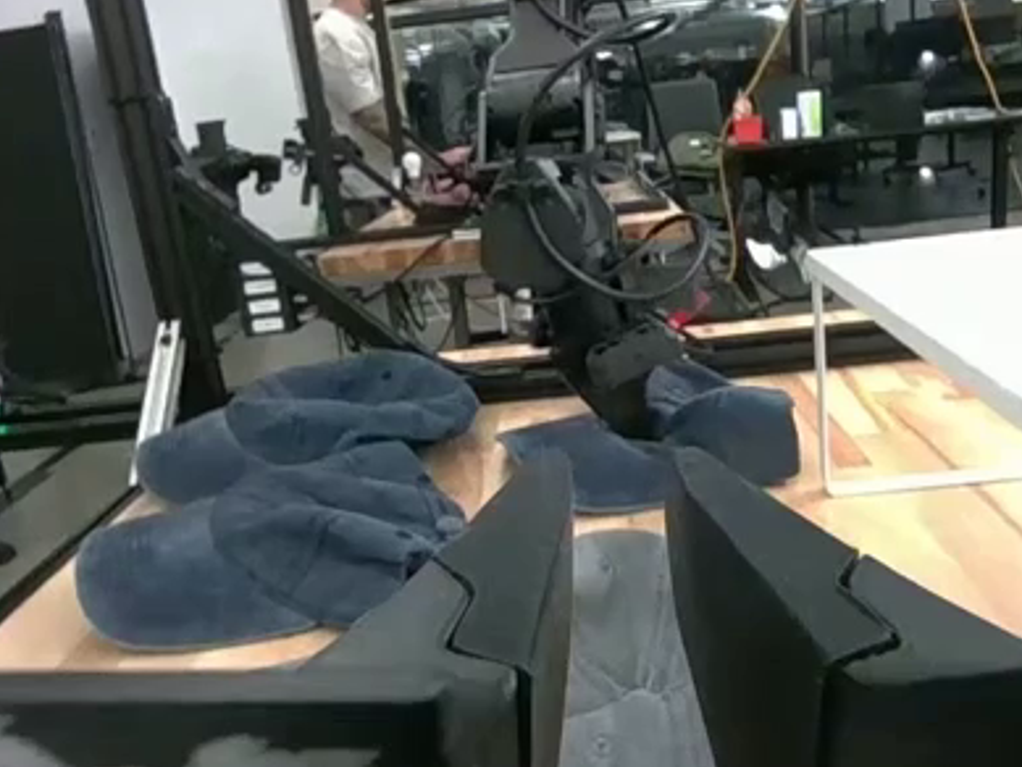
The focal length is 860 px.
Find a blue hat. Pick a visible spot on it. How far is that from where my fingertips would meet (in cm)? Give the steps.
Where the fingertips would meet: pixel (638, 492), depth ~ 10.9 cm
Blue hat: pixel (253, 566), depth ~ 45.9 cm
Ahead = object depth - fingertip depth = 45.9 - 10.9 = 35.0 cm
Right of the fingertips ~ -17.3 cm
Down from the fingertips ~ 10.0 cm
Straight-line distance = sqrt(ahead**2 + right**2 + down**2) = sqrt(35.0**2 + (-17.3)**2 + 10.0**2) = 40.3 cm
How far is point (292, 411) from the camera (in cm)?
63.0
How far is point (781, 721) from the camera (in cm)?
7.0
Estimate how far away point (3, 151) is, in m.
3.547
